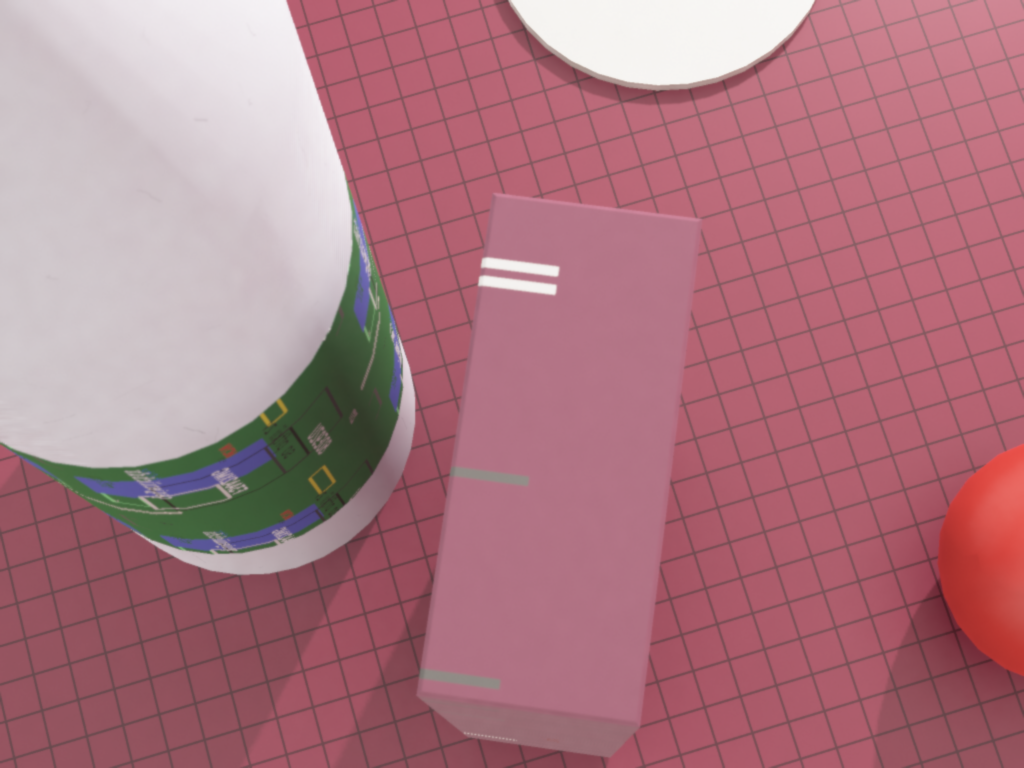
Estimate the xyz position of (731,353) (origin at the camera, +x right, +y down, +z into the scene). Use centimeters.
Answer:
(6.0, -0.8, 49.4)

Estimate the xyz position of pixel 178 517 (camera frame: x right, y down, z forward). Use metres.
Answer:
(-0.071, 0.029, 0.389)

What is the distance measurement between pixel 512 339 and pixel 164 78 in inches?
3.58

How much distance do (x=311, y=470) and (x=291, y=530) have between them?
0.044 meters

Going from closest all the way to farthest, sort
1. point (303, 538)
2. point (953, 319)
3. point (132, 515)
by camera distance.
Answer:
point (132, 515) < point (303, 538) < point (953, 319)

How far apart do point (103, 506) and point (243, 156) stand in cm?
15.6

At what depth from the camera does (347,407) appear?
0.384 m

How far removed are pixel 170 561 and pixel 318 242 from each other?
201 millimetres

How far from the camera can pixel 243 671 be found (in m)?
0.477

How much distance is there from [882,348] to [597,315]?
199 millimetres

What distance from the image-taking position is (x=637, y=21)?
1.680 ft

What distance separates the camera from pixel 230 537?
0.420m

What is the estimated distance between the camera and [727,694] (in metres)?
0.473

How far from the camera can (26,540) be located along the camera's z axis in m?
0.487

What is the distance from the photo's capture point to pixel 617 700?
0.978 ft

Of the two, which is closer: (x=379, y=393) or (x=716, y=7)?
(x=379, y=393)

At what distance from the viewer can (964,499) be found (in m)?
0.446

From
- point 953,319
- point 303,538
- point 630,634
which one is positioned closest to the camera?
point 630,634

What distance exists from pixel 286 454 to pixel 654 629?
0.477ft

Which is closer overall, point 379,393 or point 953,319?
point 379,393

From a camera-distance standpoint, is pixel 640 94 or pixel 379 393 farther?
pixel 640 94

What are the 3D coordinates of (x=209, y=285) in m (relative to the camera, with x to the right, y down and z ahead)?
(-0.044, -0.014, 0.265)

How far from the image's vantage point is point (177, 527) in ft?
1.319
